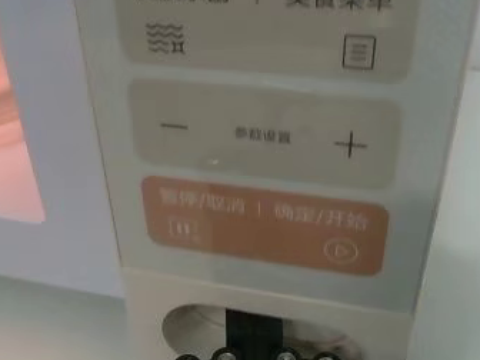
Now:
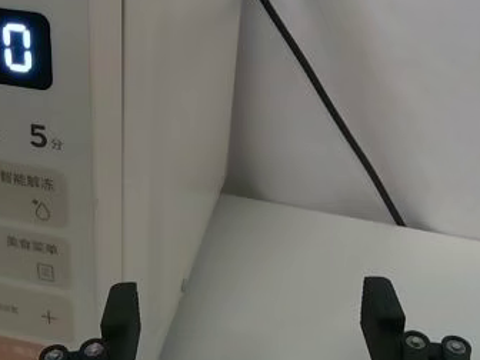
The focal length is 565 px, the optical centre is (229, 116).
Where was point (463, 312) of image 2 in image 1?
out of view
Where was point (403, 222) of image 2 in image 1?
out of view
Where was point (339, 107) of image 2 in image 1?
out of view
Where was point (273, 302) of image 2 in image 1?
out of view
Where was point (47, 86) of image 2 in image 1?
out of view
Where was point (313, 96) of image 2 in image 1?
out of view
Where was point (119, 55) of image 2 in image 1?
out of view
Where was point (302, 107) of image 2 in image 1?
out of view
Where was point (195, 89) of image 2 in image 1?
out of view
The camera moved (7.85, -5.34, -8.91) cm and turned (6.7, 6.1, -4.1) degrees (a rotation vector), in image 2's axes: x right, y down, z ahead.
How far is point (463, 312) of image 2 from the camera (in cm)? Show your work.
Match in image 1: out of view, so can't triangulate
Depth ≈ 39.1 cm
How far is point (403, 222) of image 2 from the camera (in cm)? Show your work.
Match in image 1: out of view, so can't triangulate
Depth ≈ 48.6 cm
